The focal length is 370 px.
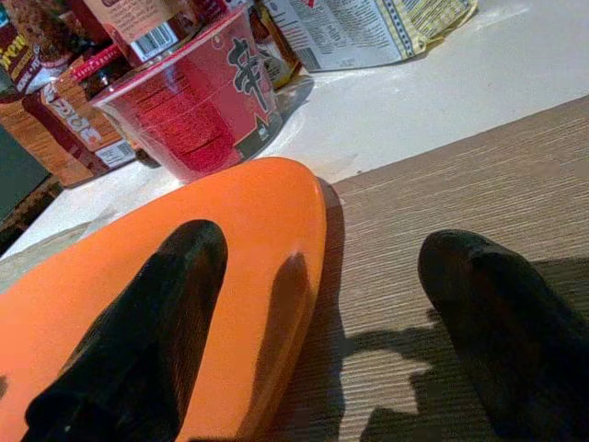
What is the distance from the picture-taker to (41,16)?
34.1cm

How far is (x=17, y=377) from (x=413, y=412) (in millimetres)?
198

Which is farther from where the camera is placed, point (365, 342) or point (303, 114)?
point (303, 114)

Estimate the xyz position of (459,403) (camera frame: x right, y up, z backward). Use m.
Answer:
(0.039, -0.044, -0.087)

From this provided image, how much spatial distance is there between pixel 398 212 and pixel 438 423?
7.9cm

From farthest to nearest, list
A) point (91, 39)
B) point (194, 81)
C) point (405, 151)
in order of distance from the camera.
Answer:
point (91, 39) → point (194, 81) → point (405, 151)

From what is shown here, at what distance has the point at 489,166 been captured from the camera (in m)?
0.141

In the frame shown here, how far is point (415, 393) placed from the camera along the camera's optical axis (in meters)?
0.093

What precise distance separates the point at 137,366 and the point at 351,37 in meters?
0.275

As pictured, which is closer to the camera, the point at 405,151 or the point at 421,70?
the point at 405,151

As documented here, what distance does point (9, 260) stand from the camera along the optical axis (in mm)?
373

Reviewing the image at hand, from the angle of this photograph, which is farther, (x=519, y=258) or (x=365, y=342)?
(x=365, y=342)

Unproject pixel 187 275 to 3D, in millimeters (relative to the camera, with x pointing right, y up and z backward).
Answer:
(-21, -12, -73)

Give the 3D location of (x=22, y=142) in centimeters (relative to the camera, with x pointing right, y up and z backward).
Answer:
(-32.0, 8.8, -43.3)

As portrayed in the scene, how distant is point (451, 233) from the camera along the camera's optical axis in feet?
0.306

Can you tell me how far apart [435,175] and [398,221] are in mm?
28

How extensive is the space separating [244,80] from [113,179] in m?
0.246

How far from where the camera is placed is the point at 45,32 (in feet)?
1.150

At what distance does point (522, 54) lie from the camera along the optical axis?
0.192 meters

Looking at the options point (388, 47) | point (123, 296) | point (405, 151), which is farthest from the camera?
point (388, 47)

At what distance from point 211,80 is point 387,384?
0.203m

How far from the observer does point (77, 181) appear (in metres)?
0.463

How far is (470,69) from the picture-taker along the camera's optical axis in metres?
0.210
